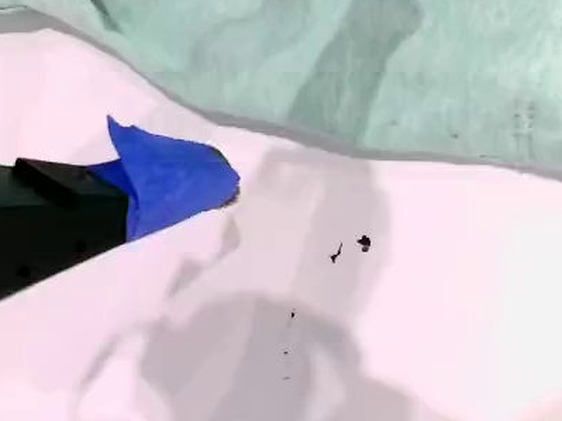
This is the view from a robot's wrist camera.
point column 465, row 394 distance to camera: 4.3in
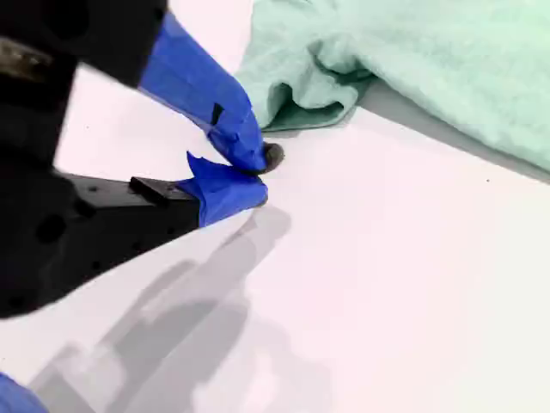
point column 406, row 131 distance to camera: 6.0in
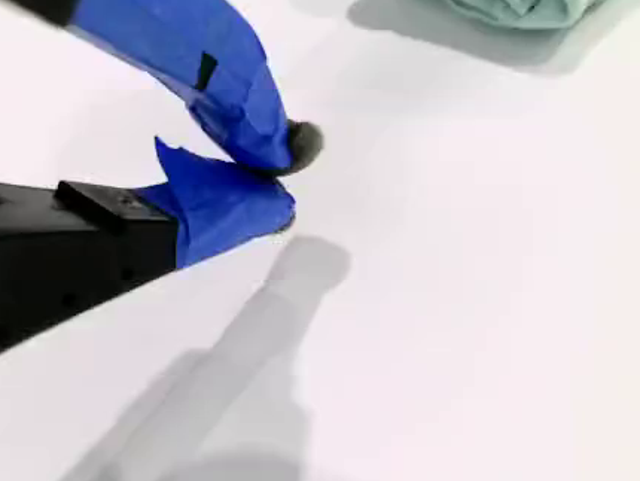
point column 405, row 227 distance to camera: 5.8in
